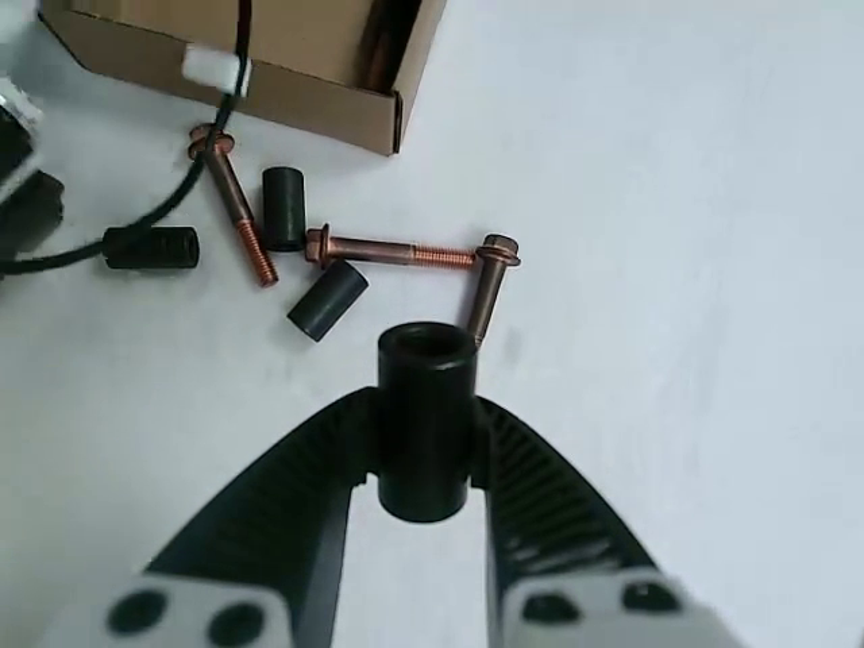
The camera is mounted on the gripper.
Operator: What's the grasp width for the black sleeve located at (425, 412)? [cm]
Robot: 2.0cm.
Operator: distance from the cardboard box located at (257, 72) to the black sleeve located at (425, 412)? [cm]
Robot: 17.5cm.
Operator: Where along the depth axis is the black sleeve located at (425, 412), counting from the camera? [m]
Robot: 0.118m.
